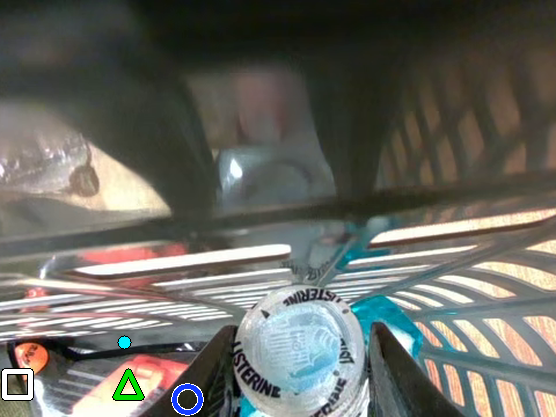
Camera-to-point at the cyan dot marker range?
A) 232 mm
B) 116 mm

A

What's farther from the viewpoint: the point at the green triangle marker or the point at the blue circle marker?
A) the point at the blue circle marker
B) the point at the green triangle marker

B

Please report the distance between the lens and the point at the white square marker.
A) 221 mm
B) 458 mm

A

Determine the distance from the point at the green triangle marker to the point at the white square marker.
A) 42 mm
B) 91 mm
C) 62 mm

C

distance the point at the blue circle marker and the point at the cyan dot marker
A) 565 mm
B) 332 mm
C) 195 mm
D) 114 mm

C

